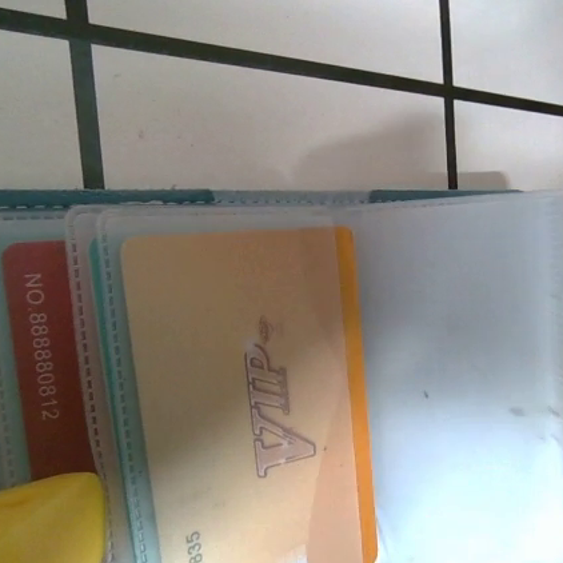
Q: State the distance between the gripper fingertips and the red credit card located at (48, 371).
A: approx 6.1 cm
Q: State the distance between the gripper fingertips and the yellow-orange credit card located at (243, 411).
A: approx 3.0 cm
